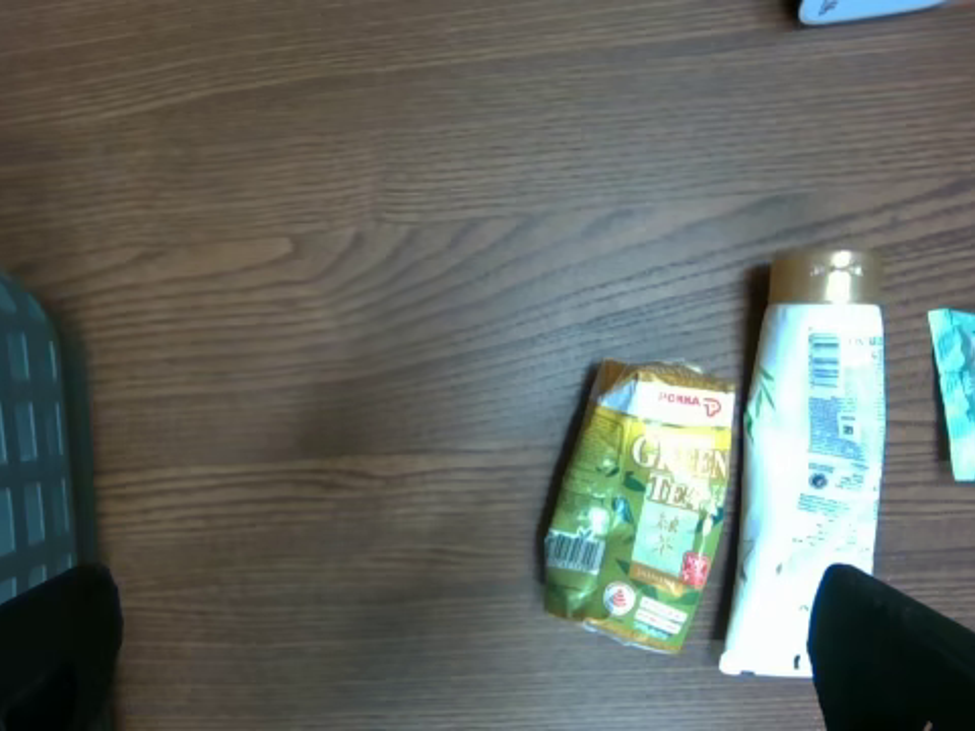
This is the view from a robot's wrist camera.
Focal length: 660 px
Prompt: Along the gripper's forward direction, how far do the fingertips have left to the white tube located at (x=813, y=415)?
Response: 19.4 cm

Prompt: does the green packet located at (x=634, y=535) fall within 40 cm of gripper tips
Yes or no?
Response: yes

Prompt: From the jaws, how far left or right is the white tube located at (x=813, y=415)?
Response: 16.7 cm to the right

